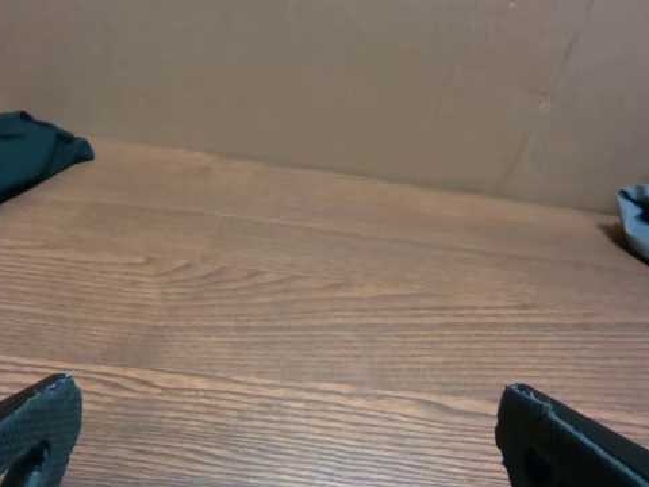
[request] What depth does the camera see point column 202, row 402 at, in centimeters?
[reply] 26.9 cm
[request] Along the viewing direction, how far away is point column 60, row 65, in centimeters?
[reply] 51.2 cm
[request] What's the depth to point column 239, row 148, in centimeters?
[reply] 59.7 cm
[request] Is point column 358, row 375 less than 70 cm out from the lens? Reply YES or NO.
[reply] YES
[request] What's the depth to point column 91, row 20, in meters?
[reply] 0.490 m
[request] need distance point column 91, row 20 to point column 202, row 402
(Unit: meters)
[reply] 0.465 m
